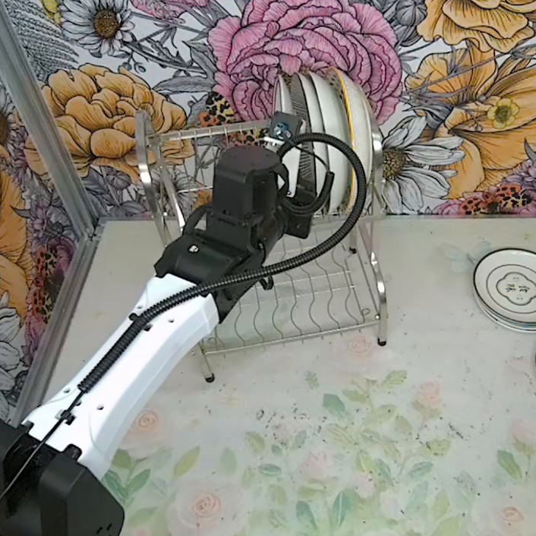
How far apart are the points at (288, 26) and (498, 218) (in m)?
0.619
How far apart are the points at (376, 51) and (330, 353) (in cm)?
53.1
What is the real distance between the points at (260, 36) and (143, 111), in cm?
26.9
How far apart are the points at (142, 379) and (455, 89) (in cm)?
79.5
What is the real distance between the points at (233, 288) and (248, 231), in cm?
6.1
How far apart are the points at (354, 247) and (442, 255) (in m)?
0.184
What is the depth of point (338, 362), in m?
1.034
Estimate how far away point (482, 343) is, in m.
1.050
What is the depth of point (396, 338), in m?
1.054
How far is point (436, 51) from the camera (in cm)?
99.1
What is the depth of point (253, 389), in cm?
98.5
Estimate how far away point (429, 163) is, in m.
1.173
